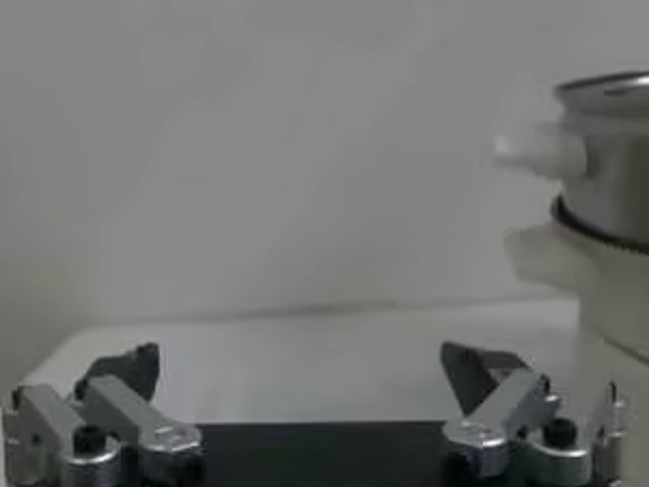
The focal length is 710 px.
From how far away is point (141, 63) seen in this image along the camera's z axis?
67.6 cm

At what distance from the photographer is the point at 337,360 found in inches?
24.07

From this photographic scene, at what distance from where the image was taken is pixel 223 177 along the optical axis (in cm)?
70.1

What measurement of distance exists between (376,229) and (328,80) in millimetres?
153

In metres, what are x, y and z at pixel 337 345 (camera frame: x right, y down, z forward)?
(0.010, 0.090, 0.641)

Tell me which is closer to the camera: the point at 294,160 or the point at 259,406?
the point at 259,406

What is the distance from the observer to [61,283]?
28.93 inches

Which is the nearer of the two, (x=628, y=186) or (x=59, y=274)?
(x=628, y=186)

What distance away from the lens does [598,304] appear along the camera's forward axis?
380 millimetres

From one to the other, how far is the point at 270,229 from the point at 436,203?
0.165 m

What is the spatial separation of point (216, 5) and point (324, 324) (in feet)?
1.063

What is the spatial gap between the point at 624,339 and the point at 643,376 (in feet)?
0.063

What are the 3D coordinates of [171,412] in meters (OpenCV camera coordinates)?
(-0.118, 0.129, 0.545)

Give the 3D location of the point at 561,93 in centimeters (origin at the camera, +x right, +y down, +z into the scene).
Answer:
(13.0, -8.3, 39.7)

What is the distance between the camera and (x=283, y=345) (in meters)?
0.650

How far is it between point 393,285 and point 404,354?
4.64 inches

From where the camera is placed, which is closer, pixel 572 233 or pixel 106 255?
pixel 572 233

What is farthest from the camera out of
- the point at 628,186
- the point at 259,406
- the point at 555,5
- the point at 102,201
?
the point at 102,201

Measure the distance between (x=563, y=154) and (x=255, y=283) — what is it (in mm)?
413

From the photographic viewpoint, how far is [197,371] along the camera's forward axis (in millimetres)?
611

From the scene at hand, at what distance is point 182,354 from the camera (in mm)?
650

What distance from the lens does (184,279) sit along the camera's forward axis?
729mm

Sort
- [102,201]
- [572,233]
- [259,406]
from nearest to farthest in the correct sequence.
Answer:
[572,233], [259,406], [102,201]
